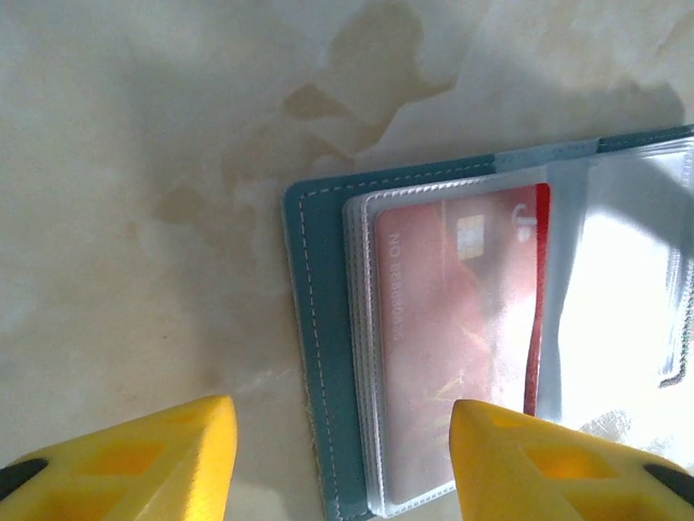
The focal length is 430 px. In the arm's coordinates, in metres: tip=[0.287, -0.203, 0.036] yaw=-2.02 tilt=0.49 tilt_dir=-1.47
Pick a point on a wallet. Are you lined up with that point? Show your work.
Wallet: at (583, 221)
Spot straight below the gripper: (312, 381)
Error right in the picture ~ 0.086 m
Error up in the picture ~ 0.039 m
Picture right, in the arm's axes = (cos(yaw), sin(yaw)) = (cos(-2.02), sin(-2.02)) = (-0.434, -0.901)
Picture up, in the arm's axes = (-sin(yaw), cos(yaw)) = (0.901, -0.434)
Move = error right * picture right + error up * picture up = 0.086 * (-0.434, -0.901) + 0.039 * (0.901, -0.434) = (-0.002, -0.094) m
Goal = tip + move = (0.287, -0.203) + (-0.002, -0.094) = (0.285, -0.297) m
Length of the move = sqrt((-0.002)**2 + (-0.094)**2) = 0.094 m
Lined up (within 0.02 m)? 0.094 >= 0.02, so no
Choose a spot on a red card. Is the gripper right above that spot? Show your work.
Red card: at (459, 261)
Spot straight below the gripper: (312, 381)
Error right in the picture ~ 0.038 m
Error up in the picture ~ 0.030 m
Picture right, in the arm's axes = (cos(yaw), sin(yaw)) = (cos(-2.02), sin(-2.02)) = (-0.434, -0.901)
Picture up, in the arm's axes = (-sin(yaw), cos(yaw)) = (0.901, -0.434)
Move = error right * picture right + error up * picture up = 0.038 * (-0.434, -0.901) + 0.030 * (0.901, -0.434) = (0.011, -0.047) m
Goal = tip + move = (0.287, -0.203) + (0.011, -0.047) = (0.298, -0.250) m
Length of the move = sqrt(0.011**2 + (-0.047)**2) = 0.048 m
Lined up (within 0.02 m)? 0.048 >= 0.02, so no
